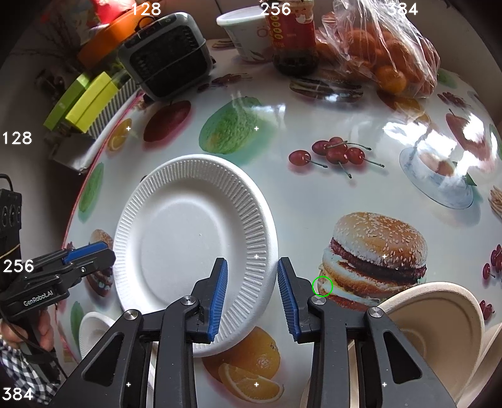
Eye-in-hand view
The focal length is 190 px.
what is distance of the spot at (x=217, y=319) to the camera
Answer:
0.077 m
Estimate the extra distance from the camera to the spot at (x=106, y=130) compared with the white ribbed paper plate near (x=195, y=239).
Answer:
0.181 m
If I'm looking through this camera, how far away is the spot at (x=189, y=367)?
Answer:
0.046 m
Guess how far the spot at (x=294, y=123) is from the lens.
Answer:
0.178 m
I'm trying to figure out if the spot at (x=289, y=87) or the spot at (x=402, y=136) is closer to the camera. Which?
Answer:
the spot at (x=402, y=136)
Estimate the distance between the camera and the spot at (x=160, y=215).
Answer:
0.173 m
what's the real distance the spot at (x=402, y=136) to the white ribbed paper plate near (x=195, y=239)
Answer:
0.229 m
